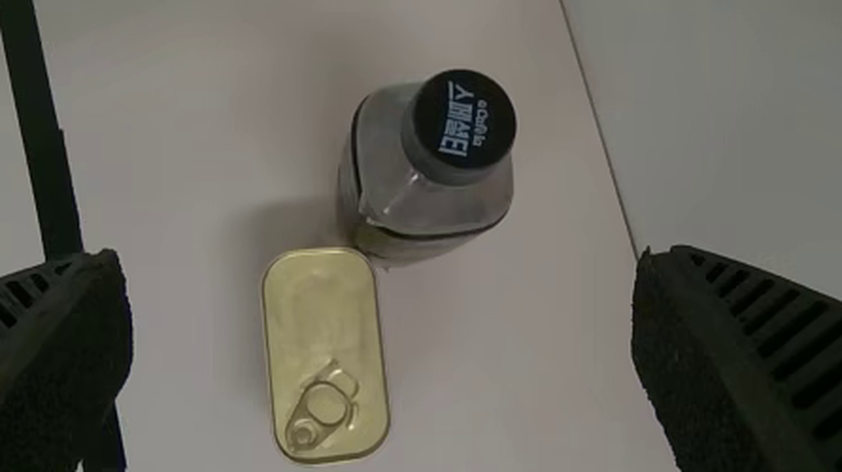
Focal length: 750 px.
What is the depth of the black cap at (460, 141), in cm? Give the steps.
Physical size ≈ 4.2 cm
Opposite edges: (456, 184), (468, 70)
Apparent size = √((468 − 456)² + (184 − 70)²) = 115 px
Distance = focal length × physical size ÷ apparent size = 750 × 4.2 ÷ 115 = 27.4 cm
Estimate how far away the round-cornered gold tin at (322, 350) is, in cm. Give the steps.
Physical size ≈ 10.0 cm
Opposite edges: (312, 249), (335, 461)
Apparent size = √((335 − 312)² + (461 − 249)²) = 213 px
Distance = focal length × physical size ÷ apparent size = 750 × 10.0 ÷ 213 = 35.2 cm
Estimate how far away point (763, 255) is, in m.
0.352
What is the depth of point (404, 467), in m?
0.394
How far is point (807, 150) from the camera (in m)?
0.315
